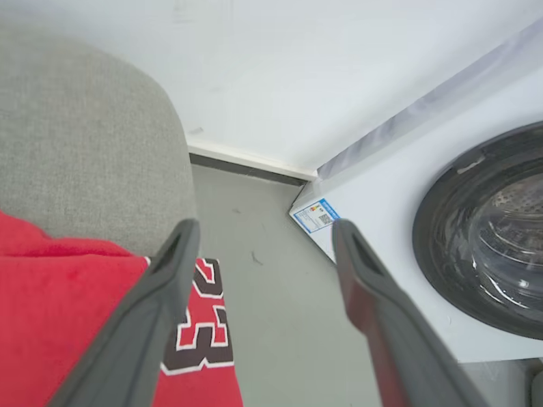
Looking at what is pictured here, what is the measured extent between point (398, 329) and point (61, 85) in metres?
0.285

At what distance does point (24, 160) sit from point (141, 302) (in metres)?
0.190

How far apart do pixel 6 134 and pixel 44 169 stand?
0.031 metres

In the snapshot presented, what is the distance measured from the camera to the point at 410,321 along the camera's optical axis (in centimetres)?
7.0

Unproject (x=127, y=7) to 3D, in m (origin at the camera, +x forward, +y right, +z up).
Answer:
(0.422, -0.185, 0.253)

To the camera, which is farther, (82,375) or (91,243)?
(91,243)

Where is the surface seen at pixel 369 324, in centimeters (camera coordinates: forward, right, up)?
(7.9, 2.3, -2.9)

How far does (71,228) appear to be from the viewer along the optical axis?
0.686ft

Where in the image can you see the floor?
[295, 349]

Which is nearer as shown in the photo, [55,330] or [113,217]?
[55,330]

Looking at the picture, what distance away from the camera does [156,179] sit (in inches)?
10.74

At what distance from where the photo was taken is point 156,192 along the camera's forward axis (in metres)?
0.266

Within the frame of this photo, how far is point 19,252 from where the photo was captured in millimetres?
160

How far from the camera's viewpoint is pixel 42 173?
0.690 ft

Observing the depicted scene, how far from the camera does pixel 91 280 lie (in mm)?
173

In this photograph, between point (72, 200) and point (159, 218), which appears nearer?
point (72, 200)

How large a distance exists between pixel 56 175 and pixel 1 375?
0.128 m

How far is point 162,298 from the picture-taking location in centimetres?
7.8
